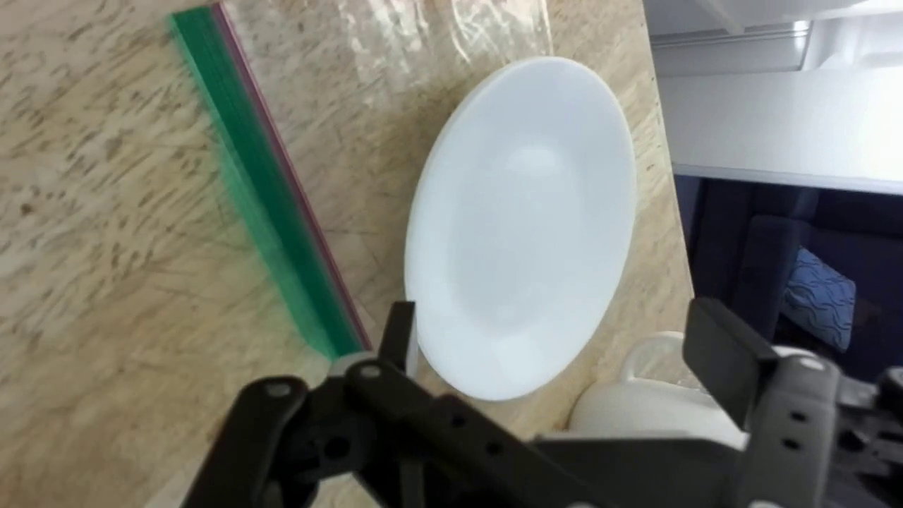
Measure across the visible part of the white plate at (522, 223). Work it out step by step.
Physical size ≈ 17.4 cm
Edge pixels: (482, 398), (557, 58)
Size in pixels = √((557 − 482)² + (398 − 58)²) = 348 px
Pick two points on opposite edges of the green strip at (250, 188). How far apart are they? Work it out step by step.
Physical size ≈ 1.9 cm
Edge pixels: (232, 197), (281, 175)
Size in pixels = √((281 − 232)² + (197 − 175)²) = 54 px
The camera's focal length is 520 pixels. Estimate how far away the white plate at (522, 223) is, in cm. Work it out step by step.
Distance = focal length × physical size / size in pixels = 520 × 17.4 / 348 = 26.0 cm
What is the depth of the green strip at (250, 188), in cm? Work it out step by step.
Distance = focal length × physical size / size in pixels = 520 × 1.9 / 54 = 18.3 cm
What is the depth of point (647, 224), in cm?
38.8
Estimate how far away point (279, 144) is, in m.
0.19
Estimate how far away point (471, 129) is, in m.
0.22
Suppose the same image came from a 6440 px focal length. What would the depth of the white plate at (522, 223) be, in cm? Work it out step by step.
Distance = focal length × physical size / size in pixels = 6440 × 17.4 / 348 = 322.0 cm
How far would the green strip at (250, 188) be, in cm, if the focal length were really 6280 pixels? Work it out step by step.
Distance = focal length × physical size / size in pixels = 6280 × 1.9 / 54 = 221.0 cm
